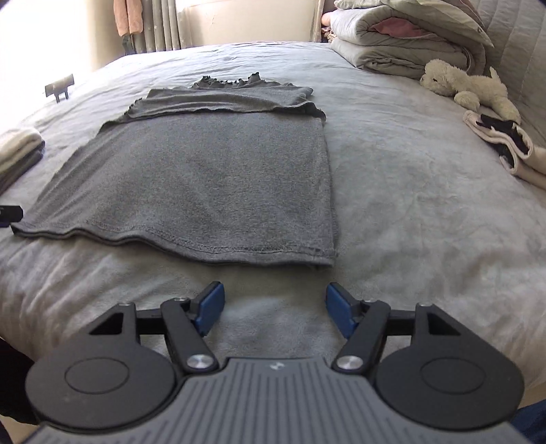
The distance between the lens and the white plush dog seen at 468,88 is 18.4 in.
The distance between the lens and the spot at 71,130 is 14.9 in.
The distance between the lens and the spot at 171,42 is 76.0 in.
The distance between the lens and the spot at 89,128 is 14.5 in.
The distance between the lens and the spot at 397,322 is 3.0 in.
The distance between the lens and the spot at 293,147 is 9.9 in.
